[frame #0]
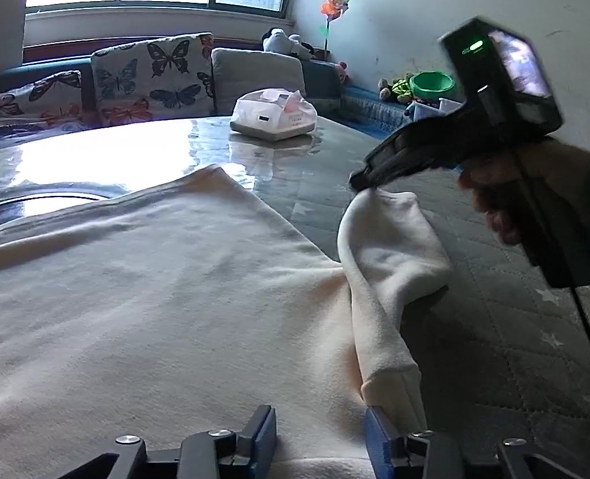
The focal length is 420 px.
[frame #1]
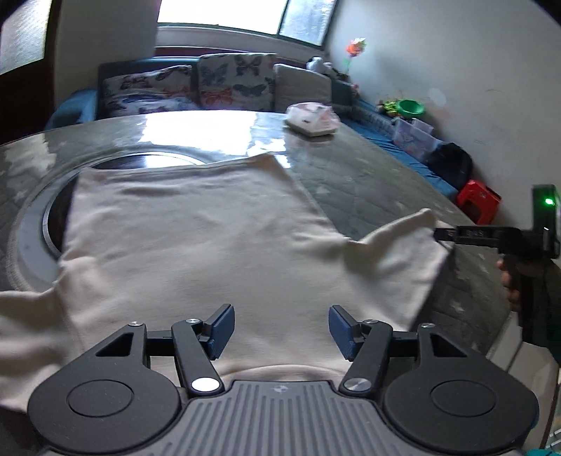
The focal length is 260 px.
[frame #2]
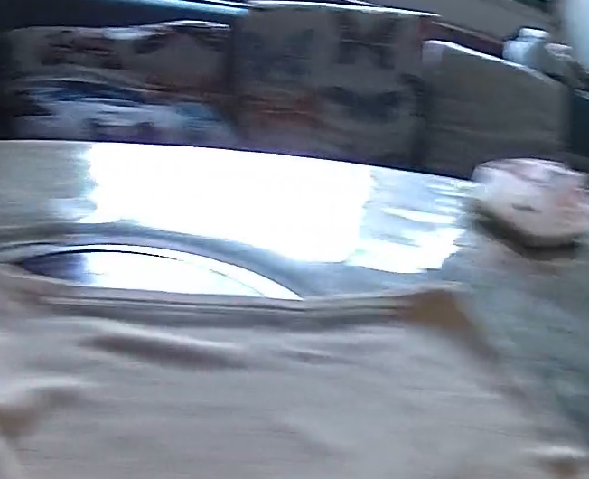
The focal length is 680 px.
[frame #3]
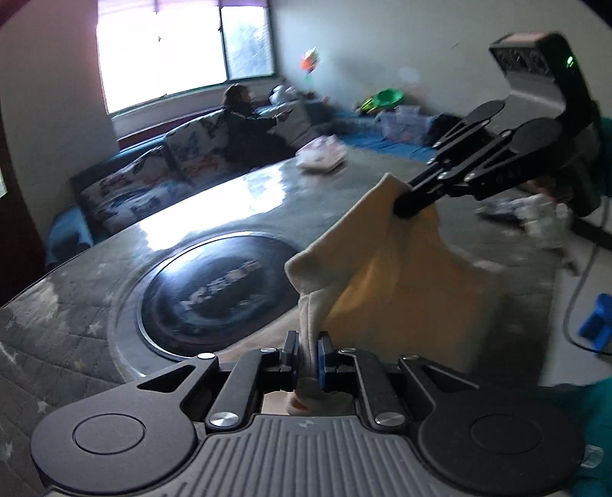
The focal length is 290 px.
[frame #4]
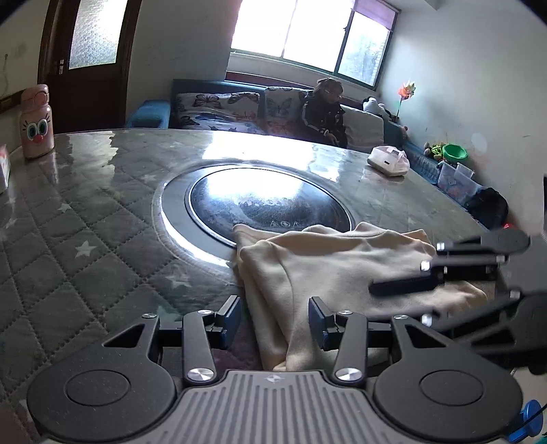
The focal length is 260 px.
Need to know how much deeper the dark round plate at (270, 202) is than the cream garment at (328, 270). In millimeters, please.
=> 134 mm.
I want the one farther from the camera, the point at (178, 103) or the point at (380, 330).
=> The point at (178, 103).
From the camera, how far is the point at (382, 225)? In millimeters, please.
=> 370 mm.
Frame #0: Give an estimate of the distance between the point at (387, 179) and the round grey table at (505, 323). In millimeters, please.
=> 137 mm.
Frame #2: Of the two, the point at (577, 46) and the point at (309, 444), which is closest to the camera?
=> The point at (309, 444).
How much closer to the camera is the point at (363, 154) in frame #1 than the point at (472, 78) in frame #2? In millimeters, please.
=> 1604 mm.
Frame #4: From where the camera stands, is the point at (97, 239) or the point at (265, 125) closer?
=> The point at (97, 239).
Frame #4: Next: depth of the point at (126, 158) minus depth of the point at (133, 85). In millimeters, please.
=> -1058 mm.
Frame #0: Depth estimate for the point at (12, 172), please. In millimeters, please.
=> 405 mm.
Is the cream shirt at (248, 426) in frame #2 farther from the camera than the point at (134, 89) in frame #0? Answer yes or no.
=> No.
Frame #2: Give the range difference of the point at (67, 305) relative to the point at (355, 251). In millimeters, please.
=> -149 mm.
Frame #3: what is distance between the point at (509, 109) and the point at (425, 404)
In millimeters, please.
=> 240 mm.
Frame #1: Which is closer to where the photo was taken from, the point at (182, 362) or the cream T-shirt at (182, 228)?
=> The point at (182, 362).
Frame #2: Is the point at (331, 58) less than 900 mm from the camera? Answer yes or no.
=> No.
